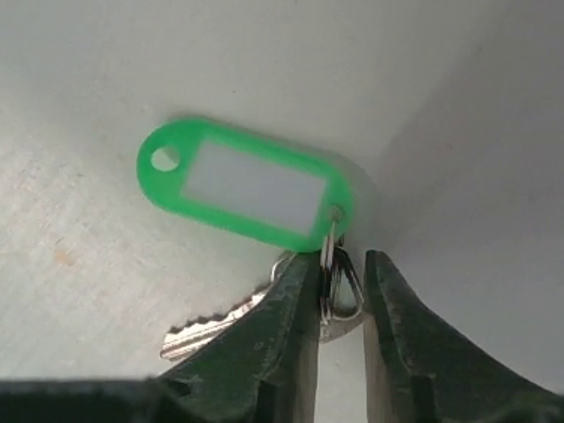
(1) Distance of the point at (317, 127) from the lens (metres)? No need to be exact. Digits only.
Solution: 0.15
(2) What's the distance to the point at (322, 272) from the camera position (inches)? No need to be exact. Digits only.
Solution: 6
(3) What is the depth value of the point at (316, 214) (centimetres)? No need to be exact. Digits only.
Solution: 15
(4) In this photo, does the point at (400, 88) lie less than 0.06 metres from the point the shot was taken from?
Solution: no
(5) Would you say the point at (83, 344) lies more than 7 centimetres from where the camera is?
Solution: yes
